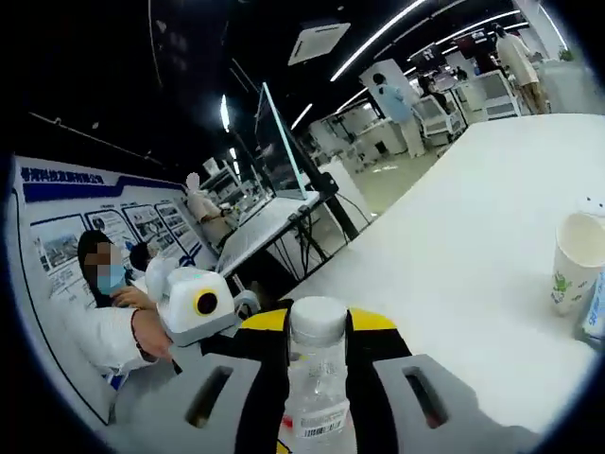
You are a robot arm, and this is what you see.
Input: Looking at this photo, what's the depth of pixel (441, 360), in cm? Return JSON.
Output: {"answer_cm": 13}
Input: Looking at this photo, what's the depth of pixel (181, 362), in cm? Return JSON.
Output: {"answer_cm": 11}
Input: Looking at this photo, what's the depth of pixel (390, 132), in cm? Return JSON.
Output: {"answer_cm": 360}
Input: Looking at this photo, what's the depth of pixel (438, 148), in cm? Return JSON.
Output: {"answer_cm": 265}
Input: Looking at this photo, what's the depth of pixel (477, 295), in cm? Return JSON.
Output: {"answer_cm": 16}
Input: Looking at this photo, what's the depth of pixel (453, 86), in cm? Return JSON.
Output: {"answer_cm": 194}
